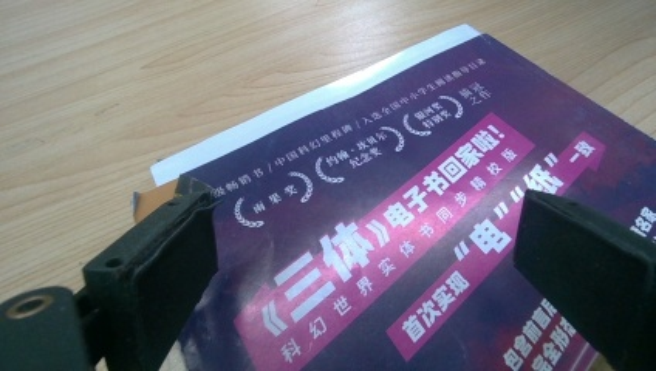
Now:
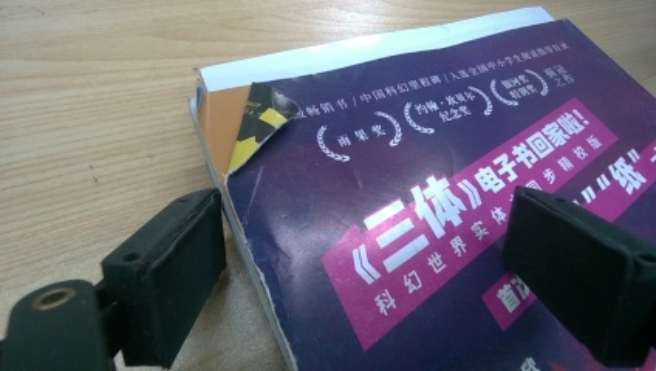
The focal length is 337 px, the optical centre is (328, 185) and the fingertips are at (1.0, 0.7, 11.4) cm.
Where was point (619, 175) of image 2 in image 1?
[534, 183]
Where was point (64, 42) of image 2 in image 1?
[59, 162]
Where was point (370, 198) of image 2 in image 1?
[281, 256]
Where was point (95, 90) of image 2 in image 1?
[82, 197]
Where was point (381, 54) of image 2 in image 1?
[295, 117]
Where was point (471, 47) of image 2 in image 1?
[383, 87]
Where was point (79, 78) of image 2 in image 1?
[71, 189]
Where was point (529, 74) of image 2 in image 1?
[443, 100]
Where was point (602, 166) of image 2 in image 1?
[517, 177]
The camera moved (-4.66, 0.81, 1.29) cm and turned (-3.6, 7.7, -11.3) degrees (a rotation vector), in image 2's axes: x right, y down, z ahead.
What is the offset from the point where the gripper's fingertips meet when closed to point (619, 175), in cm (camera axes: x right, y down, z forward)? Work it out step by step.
Match in image 1: (534, 183)
Lens distortion: small
With the camera's turn undone = (534, 183) rotated by (3.6, -7.7, 11.3) degrees = (475, 196)
Parallax in x = 475 - 619 = -144 px
Pixels from centre = 475 - 328 = 147 px
Depth = (focal length * move right - pixels from centre * move ahead) / parallax = (337 * (-4.66) - 147 * 1.29) / (-144) = (-1570.42 - 189.63) / (-144) = -1760.05 / (-144) = 12.2 cm
Right of the camera ~ 10.7 cm
Down from the camera ~ -0.4 cm
Offset = (right, down, depth) - fingertips = (10.7, -0.4, 12.2) - (1.0, 0.7, 11.4) = (9.7, -1.1, 0.8) cm
Between the fingers? no
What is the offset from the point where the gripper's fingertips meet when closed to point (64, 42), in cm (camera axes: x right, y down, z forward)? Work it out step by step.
Match in image 1: (59, 162)
Lens distortion: small
With the camera's turn undone = (59, 162) rotated by (3.6, -7.7, 11.3) degrees = (-14, 71)
Parallax in x = -14 - 64 = -78 px
Pixels from centre = -14 - 328 = -342 px
Depth = (focal length * move right - pixels from centre * move ahead) / parallax = (337 * (-4.66) - (-342) * 1.29) / (-78) = (-1570.42 - (-441.18)) / (-78) = -1129.24 / (-78) = 14.5 cm
Right of the camera = (x - centre x) * depth / focal length = (64 - 328) * 14.5 / 337 = -11.4 cm
Down from the camera = (y - centre y) * depth / focal length = (42 - 185) * 14.5 / 337 = -6.2 cm
Offset = (right, down, depth) - fingertips = (-11.4, -6.2, 14.5) - (1.0, 0.7, 11.4) = (-12.4, -6.9, 3.1) cm
Between the fingers? no
